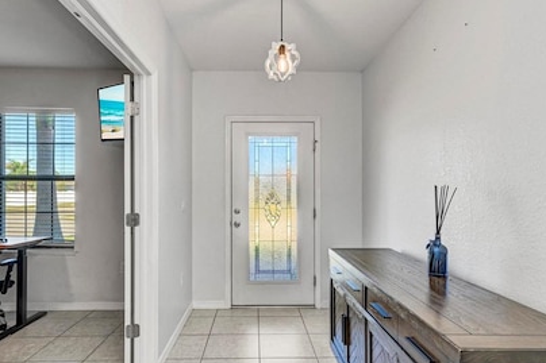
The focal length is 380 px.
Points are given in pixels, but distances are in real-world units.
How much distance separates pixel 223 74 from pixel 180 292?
89.7 inches

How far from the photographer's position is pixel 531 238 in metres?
1.61

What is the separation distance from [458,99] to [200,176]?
8.71 feet

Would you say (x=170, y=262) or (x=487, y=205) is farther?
(x=170, y=262)

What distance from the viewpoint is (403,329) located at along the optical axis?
1.56 metres

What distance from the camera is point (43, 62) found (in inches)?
152

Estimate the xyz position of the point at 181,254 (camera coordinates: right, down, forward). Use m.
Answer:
(-0.85, 0.68, 3.51)

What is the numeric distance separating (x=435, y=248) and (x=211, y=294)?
8.76ft

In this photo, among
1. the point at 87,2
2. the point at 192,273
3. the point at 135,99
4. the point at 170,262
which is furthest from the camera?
the point at 192,273

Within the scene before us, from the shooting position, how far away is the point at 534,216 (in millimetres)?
1598

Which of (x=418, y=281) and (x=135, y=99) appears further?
(x=135, y=99)

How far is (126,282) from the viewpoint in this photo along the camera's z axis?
2.50 metres

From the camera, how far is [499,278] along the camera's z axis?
1795 mm

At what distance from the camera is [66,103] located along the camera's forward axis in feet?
13.3

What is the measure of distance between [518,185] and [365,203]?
2371 mm

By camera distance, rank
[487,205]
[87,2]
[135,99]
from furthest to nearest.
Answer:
1. [135,99]
2. [487,205]
3. [87,2]

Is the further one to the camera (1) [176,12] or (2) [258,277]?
(2) [258,277]

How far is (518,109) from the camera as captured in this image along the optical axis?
1.71 meters

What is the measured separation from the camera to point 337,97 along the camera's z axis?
13.9 feet

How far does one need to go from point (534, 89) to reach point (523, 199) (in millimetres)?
450

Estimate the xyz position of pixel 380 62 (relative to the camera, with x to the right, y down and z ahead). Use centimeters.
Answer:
(98, -109, 359)

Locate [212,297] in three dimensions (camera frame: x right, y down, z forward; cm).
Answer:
(-65, 125, 409)

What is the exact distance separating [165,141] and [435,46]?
1.95 meters
